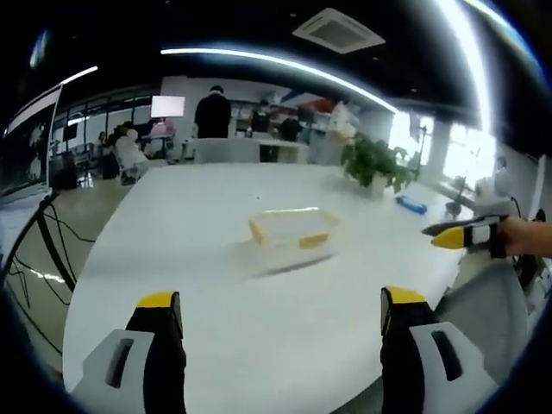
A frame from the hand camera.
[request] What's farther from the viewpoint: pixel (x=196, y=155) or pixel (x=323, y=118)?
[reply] pixel (x=323, y=118)
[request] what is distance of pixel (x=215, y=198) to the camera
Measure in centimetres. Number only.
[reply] 64.4
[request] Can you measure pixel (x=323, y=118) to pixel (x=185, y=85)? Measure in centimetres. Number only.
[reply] 386.4
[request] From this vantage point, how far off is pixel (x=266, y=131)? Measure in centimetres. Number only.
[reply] 396.8
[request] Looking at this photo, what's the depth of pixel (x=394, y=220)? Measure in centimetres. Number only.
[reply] 60.9
